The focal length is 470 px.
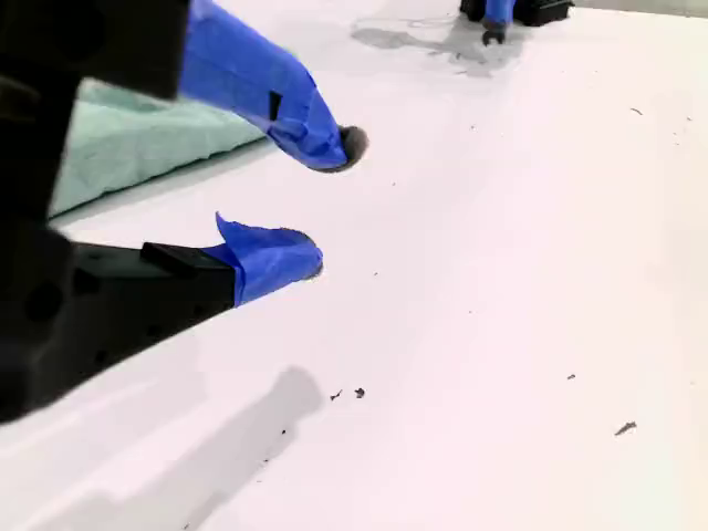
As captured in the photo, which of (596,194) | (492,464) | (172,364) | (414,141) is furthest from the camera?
(414,141)

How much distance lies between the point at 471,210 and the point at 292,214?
0.274ft

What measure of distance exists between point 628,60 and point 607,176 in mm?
217

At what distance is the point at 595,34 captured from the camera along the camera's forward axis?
0.46m

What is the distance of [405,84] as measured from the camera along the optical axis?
1.162 ft

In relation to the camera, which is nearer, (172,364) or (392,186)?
(172,364)

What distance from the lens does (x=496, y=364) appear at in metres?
0.15

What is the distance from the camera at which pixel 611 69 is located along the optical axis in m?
0.38

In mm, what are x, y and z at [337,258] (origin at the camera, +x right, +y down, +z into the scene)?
(-17, 1, 194)

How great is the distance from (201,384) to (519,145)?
219 mm

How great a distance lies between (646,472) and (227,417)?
0.11 m

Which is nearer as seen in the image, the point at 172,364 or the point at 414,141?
the point at 172,364

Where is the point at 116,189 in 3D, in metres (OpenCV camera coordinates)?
(-0.126, -0.035, 0.233)

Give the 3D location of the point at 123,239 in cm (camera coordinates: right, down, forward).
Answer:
(-10.6, -0.8, 20.2)

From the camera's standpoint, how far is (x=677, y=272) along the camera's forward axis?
0.618ft

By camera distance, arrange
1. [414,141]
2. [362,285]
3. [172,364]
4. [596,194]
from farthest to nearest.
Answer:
1. [414,141]
2. [596,194]
3. [362,285]
4. [172,364]

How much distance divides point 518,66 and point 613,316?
0.29m

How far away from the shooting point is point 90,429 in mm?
134

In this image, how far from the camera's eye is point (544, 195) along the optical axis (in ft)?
0.76

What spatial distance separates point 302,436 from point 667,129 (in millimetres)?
287

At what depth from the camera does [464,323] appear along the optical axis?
0.544 ft

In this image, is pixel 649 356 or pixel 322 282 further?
pixel 322 282

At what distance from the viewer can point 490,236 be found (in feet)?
0.68
